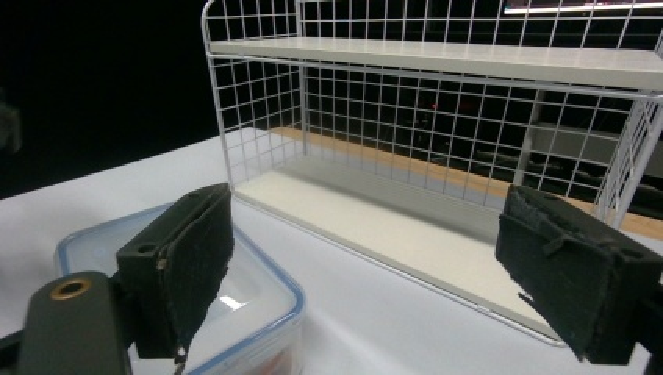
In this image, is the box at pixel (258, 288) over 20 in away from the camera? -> nope
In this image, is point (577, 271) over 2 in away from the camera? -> yep
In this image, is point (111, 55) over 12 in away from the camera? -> yep
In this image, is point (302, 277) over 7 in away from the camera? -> yep
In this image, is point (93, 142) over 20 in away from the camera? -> yep
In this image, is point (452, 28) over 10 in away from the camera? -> yep
